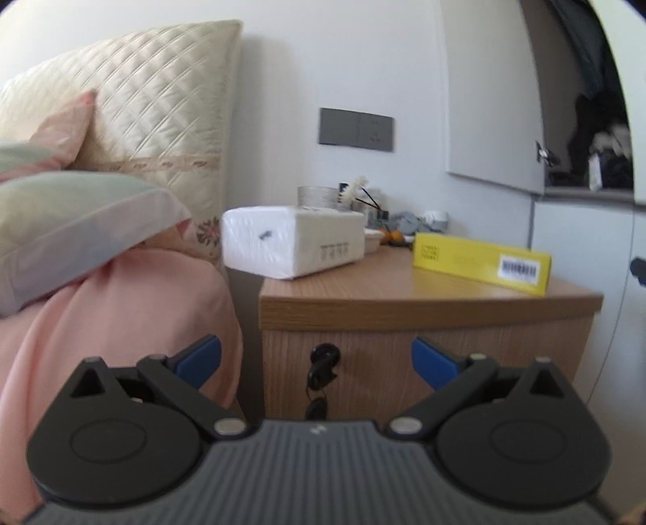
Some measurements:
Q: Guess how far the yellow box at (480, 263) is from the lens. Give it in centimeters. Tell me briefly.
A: The yellow box at (480, 263) sits 27.9 centimeters from the camera.
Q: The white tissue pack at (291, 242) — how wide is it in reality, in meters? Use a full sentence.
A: Side to side, the width of the white tissue pack at (291, 242) is about 0.056 meters.
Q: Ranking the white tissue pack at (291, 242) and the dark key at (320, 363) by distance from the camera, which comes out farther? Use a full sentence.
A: For the white tissue pack at (291, 242) versus the dark key at (320, 363), the deeper object is the white tissue pack.
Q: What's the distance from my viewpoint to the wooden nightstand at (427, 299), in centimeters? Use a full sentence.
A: The wooden nightstand at (427, 299) lies at roughly 21.4 centimeters from the camera.
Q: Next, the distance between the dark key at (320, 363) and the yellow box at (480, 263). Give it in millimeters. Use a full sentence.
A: A straight line from the dark key at (320, 363) to the yellow box at (480, 263) would be 198 millimeters long.
